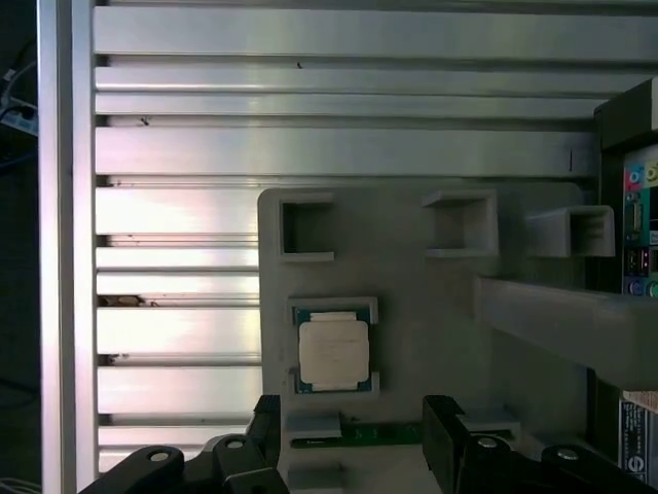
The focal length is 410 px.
(1) The point at column 177, row 18 to the green memory stick @ column 380, row 434, how far? Give it in inches.
Solution: Somewhere around 11.8 in.
(2) So how far away from us is the point at column 138, row 285 in this picture? Give it in inches.
Solution: Maybe 10.6 in.
(3) Need depth of the point at column 219, row 472 from the camera. Give it in inches.
Solution: About 3.8 in from the camera.
(4) How far off is the point at column 435, row 319 from whoever took this picture? Give it in inches.
Solution: 10.5 in from the camera.
(5) What is the true 3D distance from the point at column 435, row 319 to the point at column 219, row 472? Give it in inches.
Solution: That's roughly 7.7 in.
(6) quick q: the green memory stick @ column 380, row 434 under 4 in from the cam? (Y/N)
Solution: N
(7) Camera distance of the point at column 177, row 18? Give it in inches.
Solution: Somewhere near 10.5 in.
